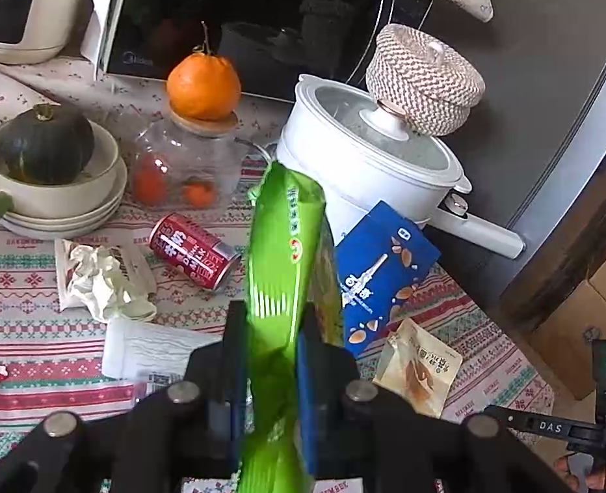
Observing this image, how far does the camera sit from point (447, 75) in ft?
1.41

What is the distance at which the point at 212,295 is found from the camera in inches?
15.96

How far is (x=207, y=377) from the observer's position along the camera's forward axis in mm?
82

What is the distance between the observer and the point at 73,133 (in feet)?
1.11

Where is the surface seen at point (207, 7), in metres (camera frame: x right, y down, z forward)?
(-0.110, -0.282, 0.403)

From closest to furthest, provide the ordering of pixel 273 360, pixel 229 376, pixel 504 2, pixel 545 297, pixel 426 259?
pixel 229 376 → pixel 273 360 → pixel 426 259 → pixel 504 2 → pixel 545 297

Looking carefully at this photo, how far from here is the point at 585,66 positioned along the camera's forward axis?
480mm

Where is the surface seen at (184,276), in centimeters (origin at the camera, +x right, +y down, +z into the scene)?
(-12.3, 3.2, 40.5)

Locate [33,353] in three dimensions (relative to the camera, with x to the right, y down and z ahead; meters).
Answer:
(-0.217, 0.093, 0.266)

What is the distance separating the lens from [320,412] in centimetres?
7.3

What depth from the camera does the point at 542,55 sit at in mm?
539

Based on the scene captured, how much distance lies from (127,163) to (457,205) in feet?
1.46

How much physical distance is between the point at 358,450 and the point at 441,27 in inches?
33.28

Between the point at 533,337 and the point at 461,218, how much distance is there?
891mm

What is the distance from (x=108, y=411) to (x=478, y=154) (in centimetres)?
69.1

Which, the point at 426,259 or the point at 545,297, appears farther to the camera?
the point at 545,297

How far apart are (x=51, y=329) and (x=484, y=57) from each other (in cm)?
78.3

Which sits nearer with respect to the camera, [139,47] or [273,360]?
[273,360]

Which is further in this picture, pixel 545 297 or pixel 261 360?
pixel 545 297

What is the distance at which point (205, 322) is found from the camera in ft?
1.24

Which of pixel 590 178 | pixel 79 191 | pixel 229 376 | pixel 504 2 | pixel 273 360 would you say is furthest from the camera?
pixel 504 2

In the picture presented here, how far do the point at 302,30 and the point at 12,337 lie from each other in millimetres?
499

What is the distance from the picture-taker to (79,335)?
301 millimetres
